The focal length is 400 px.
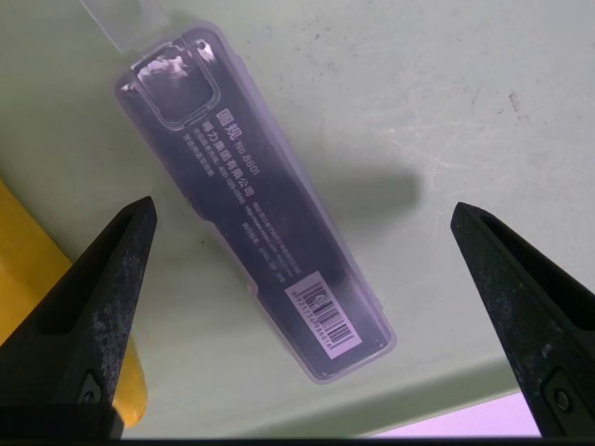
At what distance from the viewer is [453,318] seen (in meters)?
0.165

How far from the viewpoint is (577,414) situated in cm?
7.6

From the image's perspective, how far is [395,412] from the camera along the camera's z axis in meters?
0.175

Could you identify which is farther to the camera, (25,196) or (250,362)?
(250,362)

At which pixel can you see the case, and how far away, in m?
(246, 186), 0.119 m

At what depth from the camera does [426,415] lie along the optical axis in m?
0.177

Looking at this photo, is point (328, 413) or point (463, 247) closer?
point (463, 247)

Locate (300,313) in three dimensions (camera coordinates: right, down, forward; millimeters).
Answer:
(1, 31, 136)

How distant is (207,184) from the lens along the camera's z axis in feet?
0.382

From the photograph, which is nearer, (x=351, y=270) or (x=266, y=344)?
(x=351, y=270)

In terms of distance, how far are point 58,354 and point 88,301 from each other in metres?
0.014

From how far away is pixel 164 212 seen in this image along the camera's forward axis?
0.131 metres

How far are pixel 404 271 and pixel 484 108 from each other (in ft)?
0.206

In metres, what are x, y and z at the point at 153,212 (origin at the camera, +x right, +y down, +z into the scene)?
(-0.045, -0.003, 0.121)

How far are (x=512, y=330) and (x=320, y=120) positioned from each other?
80 millimetres

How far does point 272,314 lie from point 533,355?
0.075m

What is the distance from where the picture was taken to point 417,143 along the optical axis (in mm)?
138

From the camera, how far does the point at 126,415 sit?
128 mm
